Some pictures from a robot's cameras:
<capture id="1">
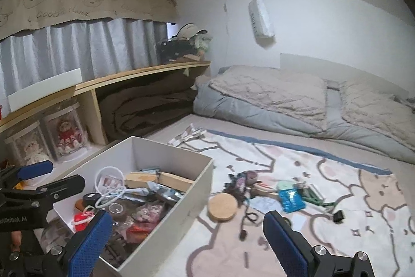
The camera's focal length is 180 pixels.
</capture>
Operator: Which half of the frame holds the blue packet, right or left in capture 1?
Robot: Right
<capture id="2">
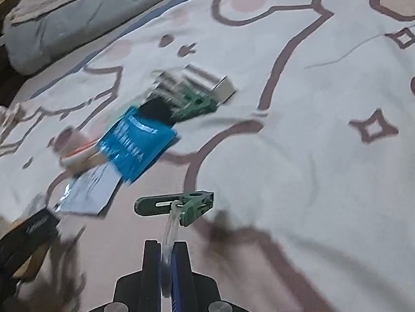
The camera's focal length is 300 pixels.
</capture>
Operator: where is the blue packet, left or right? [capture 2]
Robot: Left
